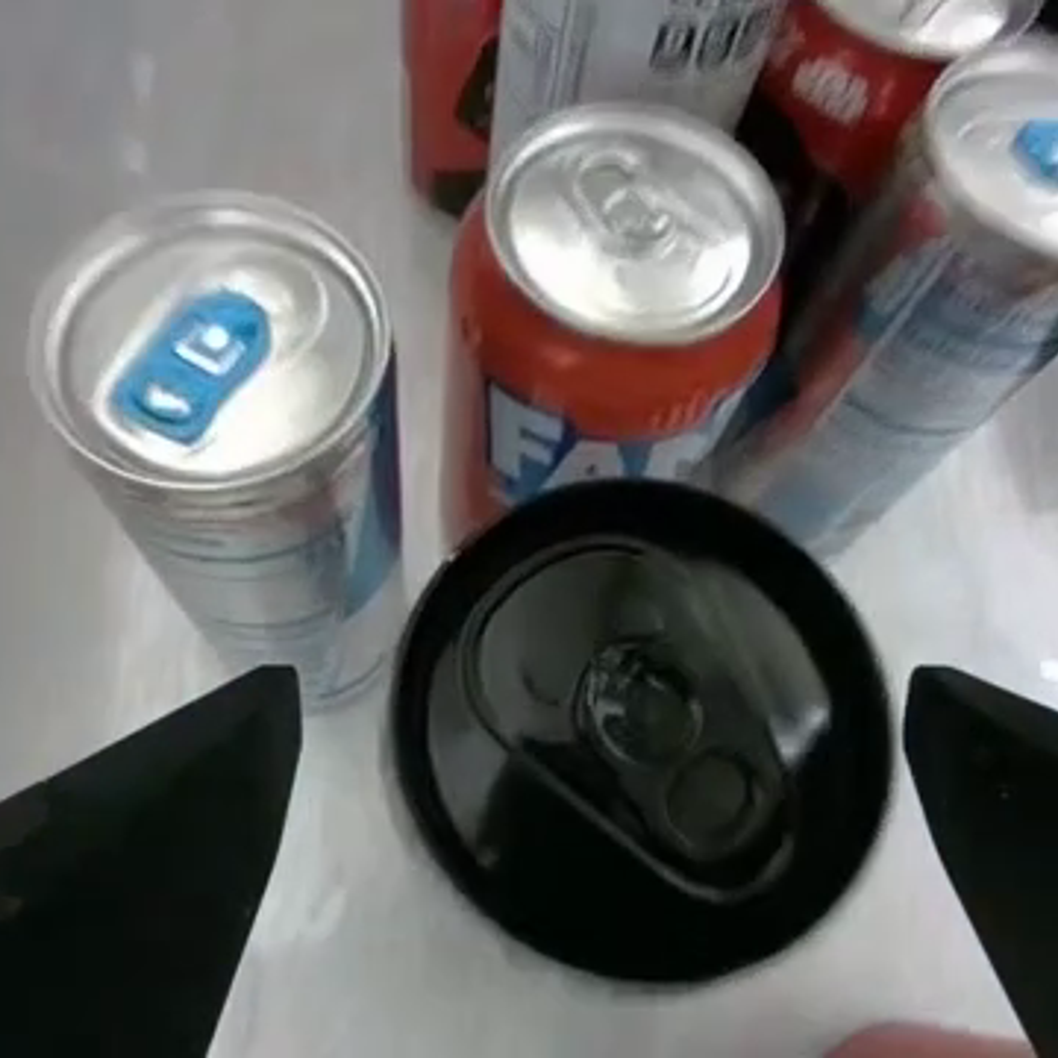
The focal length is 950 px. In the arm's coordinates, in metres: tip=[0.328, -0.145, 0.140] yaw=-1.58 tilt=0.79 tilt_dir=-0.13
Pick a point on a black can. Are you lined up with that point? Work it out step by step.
Black can: pixel (633, 721)
Where the gripper would land if it went straight down: (596, 703)
Offset right in the image ≈ 0.003 m
Offset up in the image ≈ -0.003 m
Image right, in the arm's axes = (cos(yaw), sin(yaw)) = (cos(-1.58), sin(-1.58)) = (-0.009, -1.000)
Image up, in the arm's axes = (-sin(yaw), cos(yaw)) = (1.000, -0.009)
Move = offset right × image right + offset up × image up = 0.003 × (-0.009, -1.000) + (-0.003) × (1.000, -0.009) = (-0.003, -0.003) m
New position = tip + move = (0.328, -0.145) + (-0.003, -0.003) = (0.325, -0.148) m
Distance to move = √((-0.003)² + (-0.003)²) = 0.004 m
Lined up (within 0.02 m)? 0.004 < 0.02, so yes
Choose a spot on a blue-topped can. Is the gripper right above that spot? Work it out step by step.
Blue-topped can: pixel (213, 442)
Where the gripper would land if it went straight down: (596, 703)
Offset right in the image ≈ -0.050 m
Offset up in the image ≈ 0.042 m
Image right, in the arm's axes = (cos(yaw), sin(yaw)) = (cos(-1.58), sin(-1.58)) = (-0.009, -1.000)
Image up, in the arm's axes = (-sin(yaw), cos(yaw)) = (1.000, -0.009)
Move = offset right × image right + offset up × image up = -0.050 × (-0.009, -1.000) + 0.042 × (1.000, -0.009) = (0.042, 0.050) m
New position = tip + move = (0.328, -0.145) + (0.042, 0.050) = (0.370, -0.095) m
Distance to move = √(0.042² + 0.050²) = 0.065 m
Lined up (within 0.02 m)? 0.065 ≥ 0.02, so no
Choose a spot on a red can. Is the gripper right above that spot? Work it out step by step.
Red can: pixel (621, 280)
Where the gripper would land if it went straight down: (596, 703)
Offset right in the image ≈ 0.013 m
Offset up in the image ≈ 0.082 m
Image right, in the arm's axes = (cos(yaw), sin(yaw)) = (cos(-1.58), sin(-1.58)) = (-0.009, -1.000)
Image up, in the arm's axes = (-sin(yaw), cos(yaw)) = (1.000, -0.009)
Move = offset right × image right + offset up × image up = 0.013 × (-0.009, -1.000) + 0.082 × (1.000, -0.009) = (0.082, -0.014) m
New position = tip + move = (0.328, -0.145) + (0.082, -0.014) = (0.410, -0.159) m
Distance to move = √(0.082² + (-0.014)²) = 0.083 m
Lined up (within 0.02 m)? 0.083 ≥ 0.02, so no
